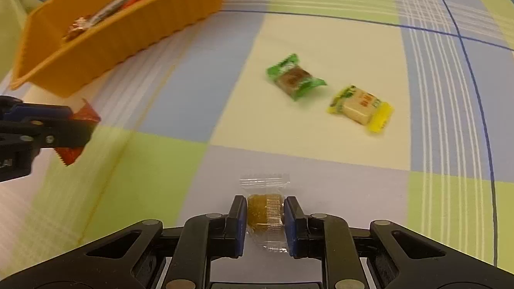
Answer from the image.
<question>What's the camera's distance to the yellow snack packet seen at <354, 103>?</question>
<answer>20.4 cm</answer>
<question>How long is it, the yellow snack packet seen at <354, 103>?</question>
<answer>4.5 cm</answer>
